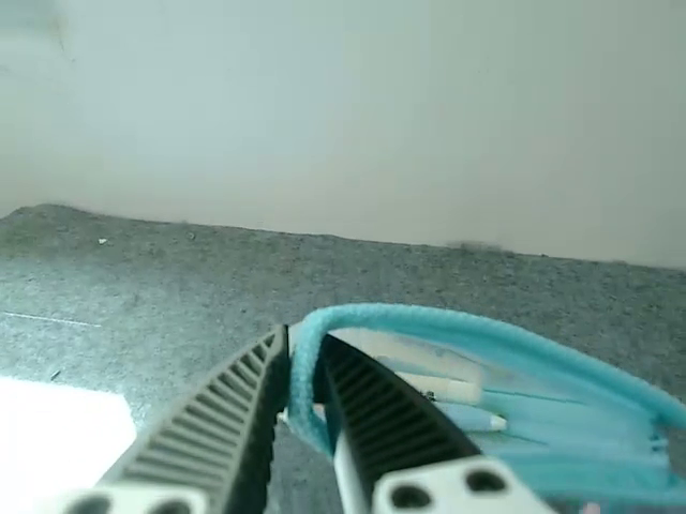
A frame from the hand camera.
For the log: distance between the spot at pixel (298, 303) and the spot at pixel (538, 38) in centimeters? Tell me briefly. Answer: Straight line: 29 cm.
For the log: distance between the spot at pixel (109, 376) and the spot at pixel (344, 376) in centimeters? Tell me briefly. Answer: Straight line: 34 cm.
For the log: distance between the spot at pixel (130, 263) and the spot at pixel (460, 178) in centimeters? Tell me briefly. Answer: Straight line: 34 cm.
